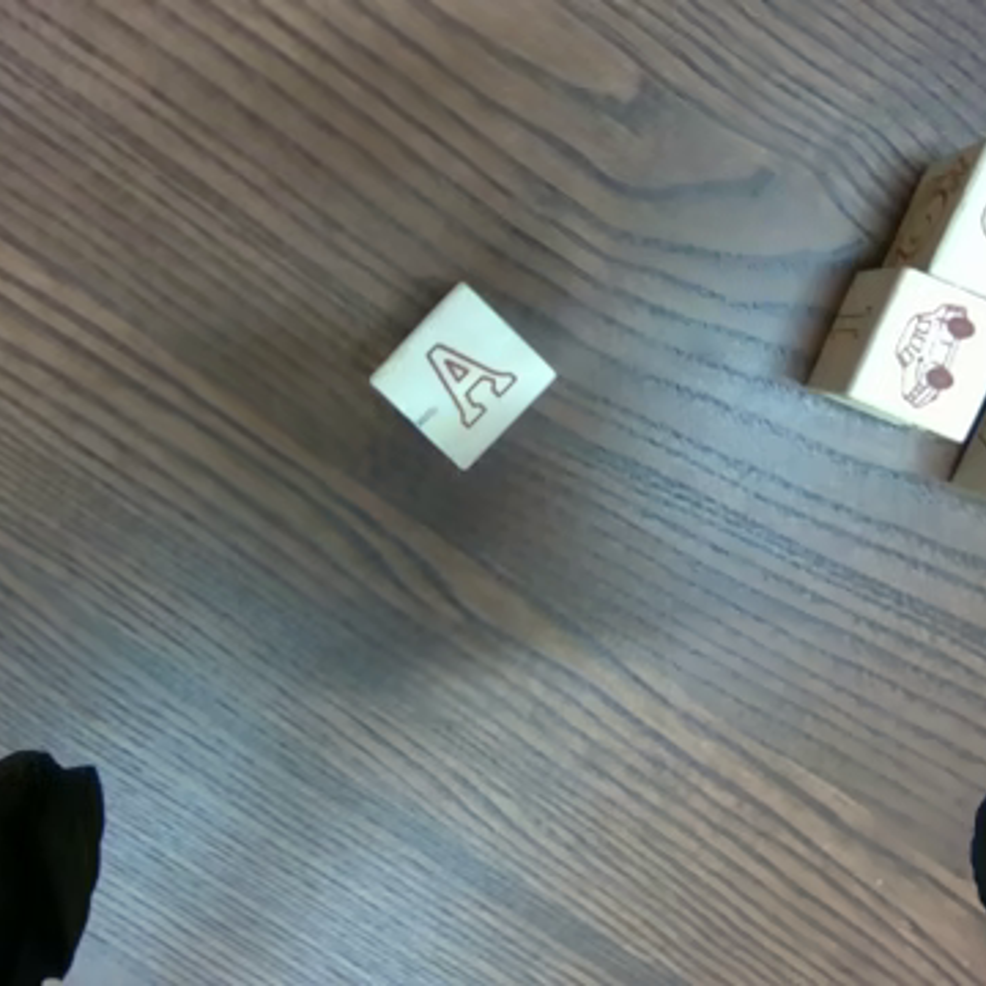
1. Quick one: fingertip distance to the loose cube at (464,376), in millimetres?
115 millimetres
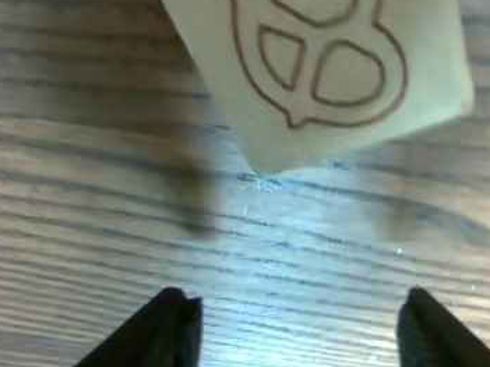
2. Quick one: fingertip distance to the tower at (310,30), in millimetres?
65 millimetres
